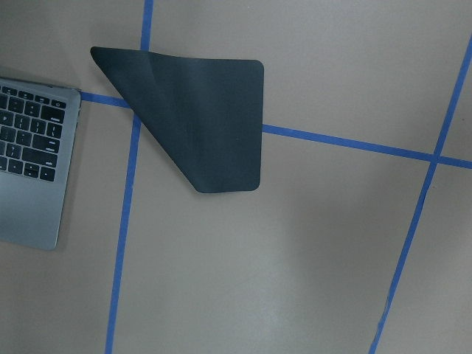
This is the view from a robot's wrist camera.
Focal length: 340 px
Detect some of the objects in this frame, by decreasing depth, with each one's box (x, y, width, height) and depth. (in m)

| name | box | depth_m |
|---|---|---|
| black mouse pad | [91, 47, 172, 146] | 0.418 |
| gray laptop | [0, 77, 81, 172] | 0.408 |

